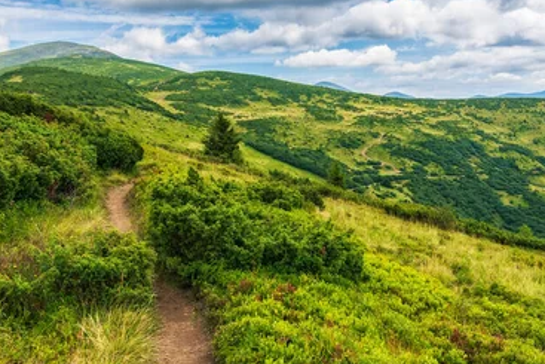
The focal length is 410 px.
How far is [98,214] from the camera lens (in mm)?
17120

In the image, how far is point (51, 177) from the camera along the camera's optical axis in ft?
52.8

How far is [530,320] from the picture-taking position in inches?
416

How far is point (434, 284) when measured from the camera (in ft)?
42.2

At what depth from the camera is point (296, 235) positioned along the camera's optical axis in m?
12.6

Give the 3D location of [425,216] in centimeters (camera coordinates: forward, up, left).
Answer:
(2866, -231, -1067)

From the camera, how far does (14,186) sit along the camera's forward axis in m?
14.2

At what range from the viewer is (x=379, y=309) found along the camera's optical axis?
1023cm

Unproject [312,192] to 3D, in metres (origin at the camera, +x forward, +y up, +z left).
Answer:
(27.18, -0.63, -2.67)

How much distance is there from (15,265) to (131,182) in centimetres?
1663

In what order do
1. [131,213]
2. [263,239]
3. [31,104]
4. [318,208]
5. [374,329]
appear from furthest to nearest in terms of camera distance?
[31,104], [318,208], [131,213], [263,239], [374,329]

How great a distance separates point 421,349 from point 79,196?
592 inches

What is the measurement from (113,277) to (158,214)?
4.30m

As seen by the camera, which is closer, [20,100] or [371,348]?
[371,348]

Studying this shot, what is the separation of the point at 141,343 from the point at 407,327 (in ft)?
18.6

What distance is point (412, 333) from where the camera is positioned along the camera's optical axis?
9.30m

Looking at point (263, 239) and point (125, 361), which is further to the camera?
point (263, 239)

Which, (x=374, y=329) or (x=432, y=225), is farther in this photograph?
(x=432, y=225)

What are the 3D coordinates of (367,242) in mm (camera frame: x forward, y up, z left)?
(18089, -2603, -4151)

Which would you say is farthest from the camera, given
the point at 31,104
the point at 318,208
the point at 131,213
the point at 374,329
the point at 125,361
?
the point at 31,104

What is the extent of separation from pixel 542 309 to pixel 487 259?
25.6 feet

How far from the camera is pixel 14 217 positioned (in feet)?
44.7

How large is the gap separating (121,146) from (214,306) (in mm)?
20500
